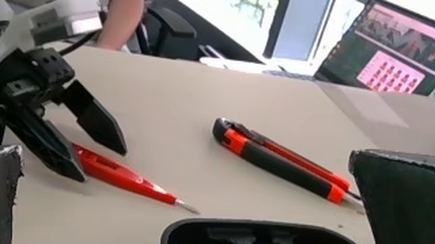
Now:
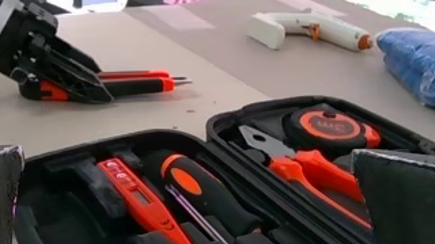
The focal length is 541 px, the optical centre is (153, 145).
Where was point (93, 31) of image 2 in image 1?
[281, 98]
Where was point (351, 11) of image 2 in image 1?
out of view
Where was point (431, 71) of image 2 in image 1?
out of view
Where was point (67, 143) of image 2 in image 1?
[230, 209]
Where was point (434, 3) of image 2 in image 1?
out of view
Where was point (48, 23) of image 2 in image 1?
moved
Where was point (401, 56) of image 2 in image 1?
out of view
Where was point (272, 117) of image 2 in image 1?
out of view
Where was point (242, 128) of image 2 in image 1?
out of view
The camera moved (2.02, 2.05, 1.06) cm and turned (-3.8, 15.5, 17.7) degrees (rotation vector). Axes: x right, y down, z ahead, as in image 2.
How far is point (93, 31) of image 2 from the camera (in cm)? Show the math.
Match in image 1: (281, 98)
Lens distortion: small
With the camera's turn undone = (281, 98) rotated by (3.8, -15.5, -17.7) degrees = (110, 49)
Shift in y = 49 − 31 = 18 px
Pixels from centre = 49 − 145 = -96 px
Depth = (focal length × move down − pixels from centre × move ahead) / shift = (541 × 2.05 − (-96) × 1.06) / 18 = (1109.05 − (-101.76)) / 18 = 1210.81 / 18 = 67.3 cm
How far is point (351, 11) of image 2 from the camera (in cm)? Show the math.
Match in image 1: out of view, so can't triangulate
Estimated depth ≈ 84.3 cm
